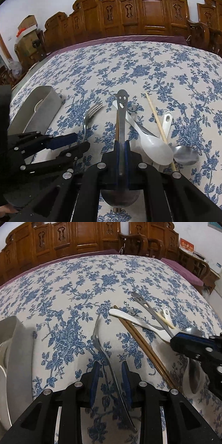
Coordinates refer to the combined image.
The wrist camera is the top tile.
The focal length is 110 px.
Is the smiley-face handle at (121, 111) further away from the camera than the blue floral tablecloth at (184, 82)? Answer yes or no.
no

Work out which of the steel spoon at (185, 155) and the white plastic spoon at (150, 143) is closer to the camera.
the steel spoon

whats closer to the camera the pale chopstick at (158, 121) or the spot at (55, 82)
the pale chopstick at (158, 121)

Please tell me the depth of the spot at (160, 32) as seen from the camera.
77.3 cm

